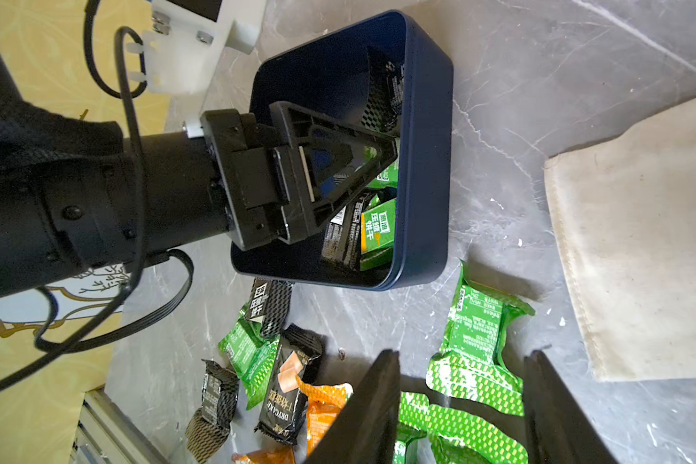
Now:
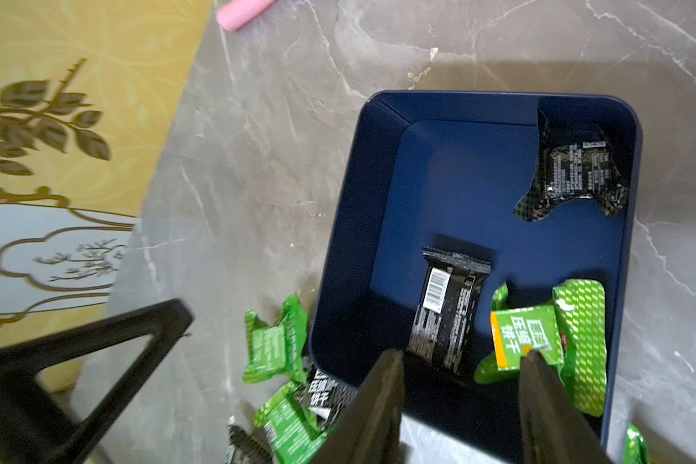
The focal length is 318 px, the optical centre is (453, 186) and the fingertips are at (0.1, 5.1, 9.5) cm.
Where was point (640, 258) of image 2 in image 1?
[464, 137]
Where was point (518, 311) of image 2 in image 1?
[374, 209]
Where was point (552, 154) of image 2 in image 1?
[390, 77]
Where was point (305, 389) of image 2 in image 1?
[250, 309]
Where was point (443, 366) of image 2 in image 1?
[341, 263]
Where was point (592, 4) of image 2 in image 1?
out of view
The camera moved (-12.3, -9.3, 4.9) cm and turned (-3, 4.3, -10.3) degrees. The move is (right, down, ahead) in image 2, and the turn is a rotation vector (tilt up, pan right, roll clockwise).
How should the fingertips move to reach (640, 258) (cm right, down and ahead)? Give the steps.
Match in image 1: (464, 137)
Lens distortion: small
Corrected for the turn = (464, 137) rotated by (3, -4.3, 10.3) degrees = (450, 121)
Shift in x = 450 - 640 = -190 px
Pixels from centre = 450 - 453 = -3 px
Depth = (focal length · move right - pixels from centre · move ahead) / shift = (318 · (-12.3) - (-3) · 4.9) / (-190) = (-3911.4 - (-14.7)) / (-190) = -3896.7 / (-190) = 20.5 cm
Right of the camera ≈ 12.0 cm
Down from the camera ≈ 4.3 cm
Offset = (right, down, depth) - fingertips = (12.0, 4.3, 20.5) - (0.1, 5.1, 9.5) = (11.9, -0.8, 11.0) cm
If I closed now, would that point be between the fingertips? no
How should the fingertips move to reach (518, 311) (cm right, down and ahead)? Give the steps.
Match in image 1: (374, 209)
Lens distortion: small
Corrected for the turn = (374, 209) rotated by (3, -4.3, 10.3) degrees = (347, 176)
Shift in x = 347 - 518 = -171 px
Pixels from centre = 347 - 453 = -106 px
Depth = (focal length · move right - pixels from centre · move ahead) / shift = (318 · (-12.3) - (-106) · 4.9) / (-171) = (-3911.4 - (-519.4)) / (-171) = -3392 / (-171) = 19.8 cm
Right of the camera ≈ 4.0 cm
Down from the camera ≈ 7.3 cm
Offset = (right, down, depth) - fingertips = (4.0, 7.3, 19.8) - (0.1, 5.1, 9.5) = (3.9, 2.2, 10.3) cm
If I closed now, would that point be between the fingertips? no
